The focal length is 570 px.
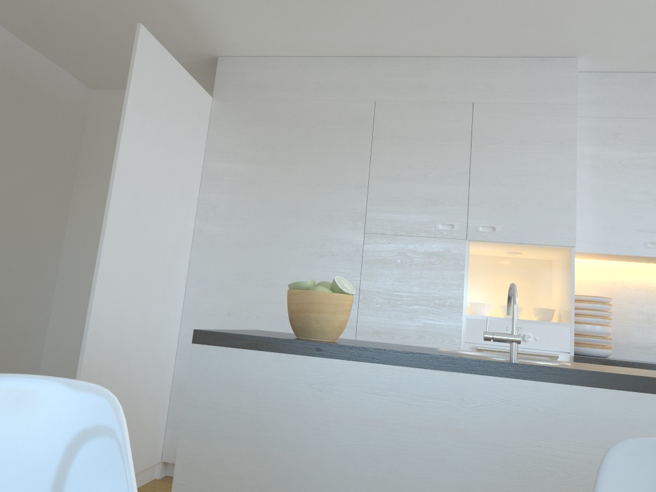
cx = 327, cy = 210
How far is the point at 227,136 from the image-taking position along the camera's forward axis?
373cm

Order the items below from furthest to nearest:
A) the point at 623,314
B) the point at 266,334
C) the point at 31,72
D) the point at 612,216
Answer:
the point at 31,72, the point at 623,314, the point at 612,216, the point at 266,334

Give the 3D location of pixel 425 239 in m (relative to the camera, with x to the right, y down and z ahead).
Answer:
(0.58, 0.18, 3.35)

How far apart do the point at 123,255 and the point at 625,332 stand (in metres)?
3.06

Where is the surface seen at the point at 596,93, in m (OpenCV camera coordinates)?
(1.68, -0.73, 3.54)

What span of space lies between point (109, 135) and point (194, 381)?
3.48 m

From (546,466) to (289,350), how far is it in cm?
71

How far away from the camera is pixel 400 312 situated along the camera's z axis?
3.29 m

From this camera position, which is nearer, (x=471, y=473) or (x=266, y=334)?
(x=471, y=473)

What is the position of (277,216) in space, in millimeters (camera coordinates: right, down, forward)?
(-315, 42, 3552)

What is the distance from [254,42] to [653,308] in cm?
304

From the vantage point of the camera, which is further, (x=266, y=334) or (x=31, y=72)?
(x=31, y=72)

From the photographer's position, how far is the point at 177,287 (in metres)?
3.46

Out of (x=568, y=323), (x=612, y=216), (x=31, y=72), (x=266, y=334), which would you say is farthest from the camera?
(x=31, y=72)

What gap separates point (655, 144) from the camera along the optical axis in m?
3.42

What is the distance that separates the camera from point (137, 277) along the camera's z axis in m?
2.99

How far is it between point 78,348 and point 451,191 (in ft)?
9.82

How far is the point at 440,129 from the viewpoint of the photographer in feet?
11.4

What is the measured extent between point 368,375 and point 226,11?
2473 mm

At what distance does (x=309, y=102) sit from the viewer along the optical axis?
367 centimetres

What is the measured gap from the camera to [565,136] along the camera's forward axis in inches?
131

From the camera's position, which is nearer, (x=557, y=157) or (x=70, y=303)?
(x=557, y=157)

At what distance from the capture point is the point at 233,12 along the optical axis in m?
3.28
